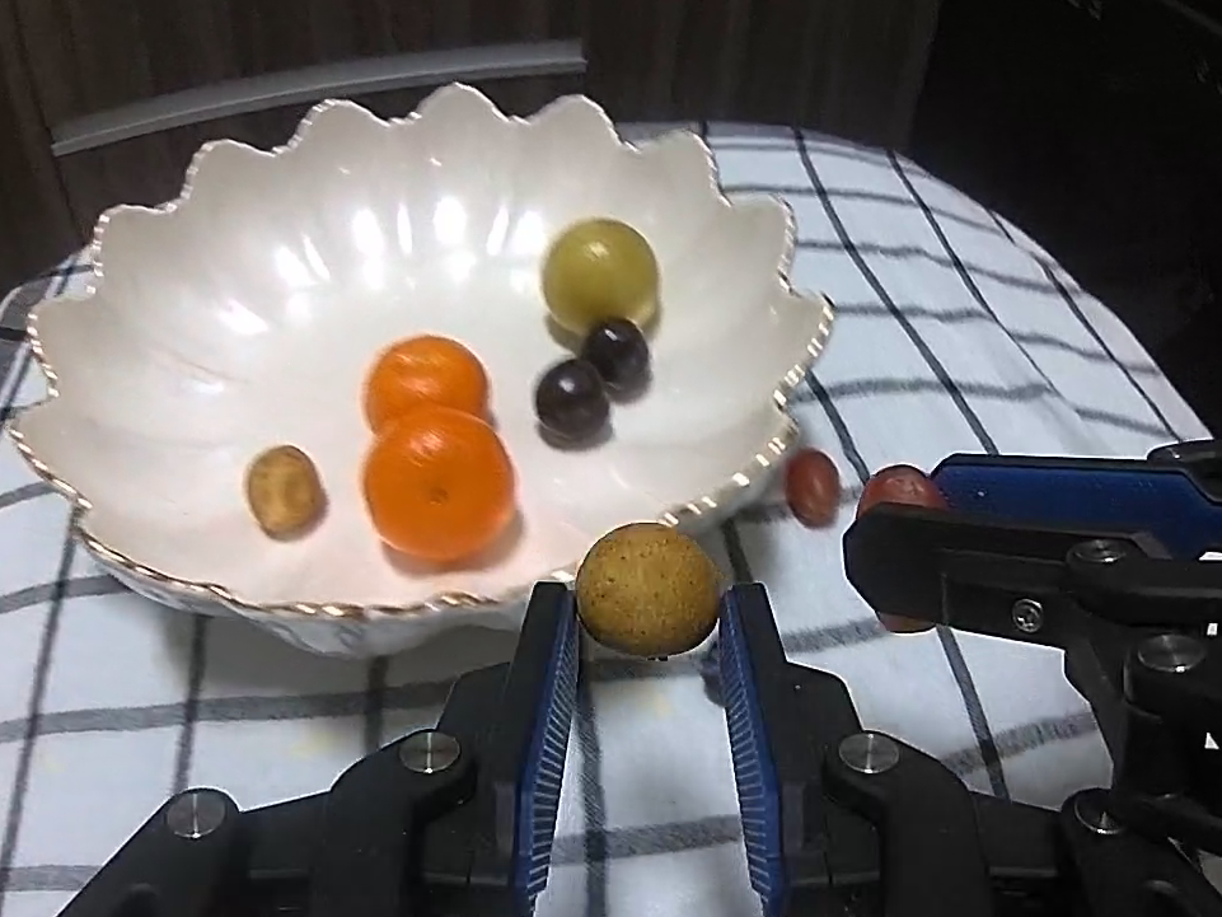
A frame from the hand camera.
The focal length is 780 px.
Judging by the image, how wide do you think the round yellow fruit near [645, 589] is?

2.3 cm

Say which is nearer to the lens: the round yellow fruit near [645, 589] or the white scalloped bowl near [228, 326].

the round yellow fruit

